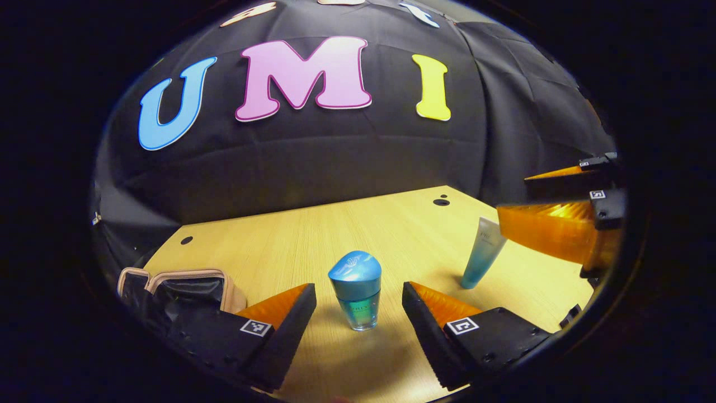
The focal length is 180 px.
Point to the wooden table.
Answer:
[391, 235]

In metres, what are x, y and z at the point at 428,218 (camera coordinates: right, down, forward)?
(0.170, 0.036, 0.442)

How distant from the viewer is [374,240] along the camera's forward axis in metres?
0.371

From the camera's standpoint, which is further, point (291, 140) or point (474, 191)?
point (474, 191)

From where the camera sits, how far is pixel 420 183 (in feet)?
2.002

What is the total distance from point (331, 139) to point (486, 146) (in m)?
0.658

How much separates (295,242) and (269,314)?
0.314 meters

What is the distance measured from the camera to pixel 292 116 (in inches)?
14.84

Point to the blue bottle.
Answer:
[356,290]

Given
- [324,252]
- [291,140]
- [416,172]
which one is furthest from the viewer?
[416,172]

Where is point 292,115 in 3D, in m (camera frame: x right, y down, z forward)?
(-0.174, -0.256, 0.375)

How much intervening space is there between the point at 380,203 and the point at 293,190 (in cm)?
26.1

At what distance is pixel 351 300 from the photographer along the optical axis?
0.358ft

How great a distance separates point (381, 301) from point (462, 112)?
2.308 ft

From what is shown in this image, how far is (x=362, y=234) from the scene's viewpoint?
1.317 feet

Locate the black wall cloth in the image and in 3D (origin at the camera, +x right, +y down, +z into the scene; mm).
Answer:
[347,162], at (-42, -138, 496)

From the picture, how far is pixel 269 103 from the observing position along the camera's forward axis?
1.088 ft

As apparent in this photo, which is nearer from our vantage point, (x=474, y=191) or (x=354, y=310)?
(x=354, y=310)

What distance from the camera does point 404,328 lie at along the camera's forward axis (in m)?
0.170

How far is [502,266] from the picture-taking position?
0.236m
